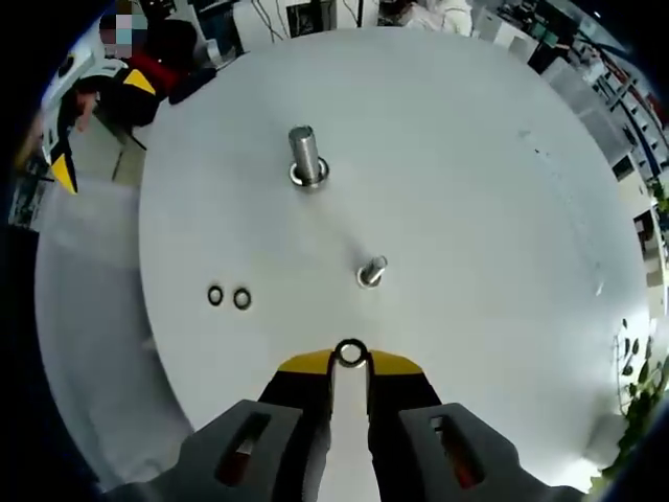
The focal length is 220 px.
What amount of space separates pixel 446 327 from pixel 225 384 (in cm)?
20.7

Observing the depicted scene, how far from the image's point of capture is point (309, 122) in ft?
0.741

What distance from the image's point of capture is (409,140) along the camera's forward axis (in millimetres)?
217

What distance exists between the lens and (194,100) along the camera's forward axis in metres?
0.260

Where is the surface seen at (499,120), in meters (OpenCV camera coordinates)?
(0.248, -0.215, 0.235)

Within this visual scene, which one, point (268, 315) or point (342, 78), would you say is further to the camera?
point (342, 78)

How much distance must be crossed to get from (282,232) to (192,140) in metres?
0.217

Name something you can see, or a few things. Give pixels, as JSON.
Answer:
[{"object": "single washer", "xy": [352, 352]}]

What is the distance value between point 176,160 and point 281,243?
0.218 meters

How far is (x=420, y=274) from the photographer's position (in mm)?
183

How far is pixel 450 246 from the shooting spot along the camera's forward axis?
18.8 cm

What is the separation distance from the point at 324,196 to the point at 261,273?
9.0cm

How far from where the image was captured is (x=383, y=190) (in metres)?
0.202

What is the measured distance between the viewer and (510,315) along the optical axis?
17.0 centimetres

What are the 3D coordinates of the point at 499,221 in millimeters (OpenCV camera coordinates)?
(169, -38, 194)

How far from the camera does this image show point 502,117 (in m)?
0.238

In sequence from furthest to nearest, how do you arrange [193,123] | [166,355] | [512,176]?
[193,123], [512,176], [166,355]
